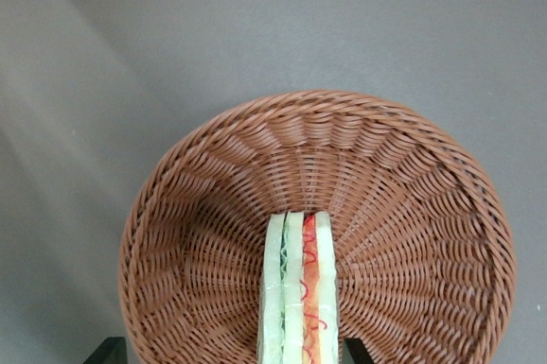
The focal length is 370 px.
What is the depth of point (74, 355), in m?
0.356
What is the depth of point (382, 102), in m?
0.239
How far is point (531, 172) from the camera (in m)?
0.299
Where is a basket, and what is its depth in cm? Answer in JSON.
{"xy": [197, 232], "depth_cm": 30.8}
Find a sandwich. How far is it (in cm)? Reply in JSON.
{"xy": [300, 317], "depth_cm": 24.2}
